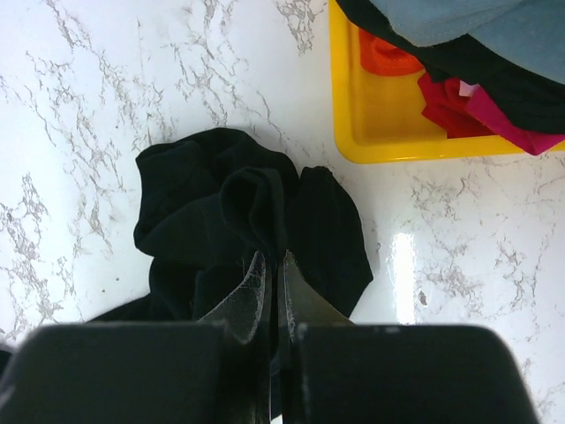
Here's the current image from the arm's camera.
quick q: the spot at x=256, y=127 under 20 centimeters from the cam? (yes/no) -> no
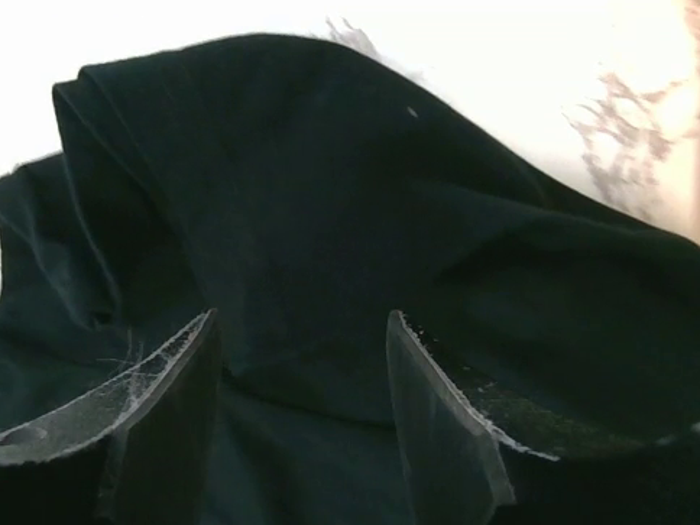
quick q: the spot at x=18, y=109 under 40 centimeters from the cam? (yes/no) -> yes
